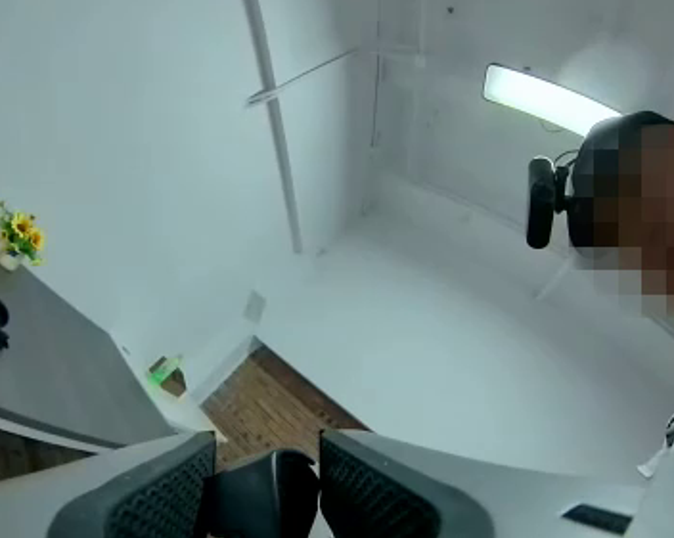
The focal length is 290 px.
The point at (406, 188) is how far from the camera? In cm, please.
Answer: About 234.9 centimeters from the camera.
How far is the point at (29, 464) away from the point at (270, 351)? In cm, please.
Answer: roughly 166.0 centimeters
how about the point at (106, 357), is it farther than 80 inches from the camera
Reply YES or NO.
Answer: NO
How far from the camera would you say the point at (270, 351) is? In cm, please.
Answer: Its depth is about 205.2 centimeters.
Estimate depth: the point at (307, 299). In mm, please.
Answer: That's 2132 millimeters.
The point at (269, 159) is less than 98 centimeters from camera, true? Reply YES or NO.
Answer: NO
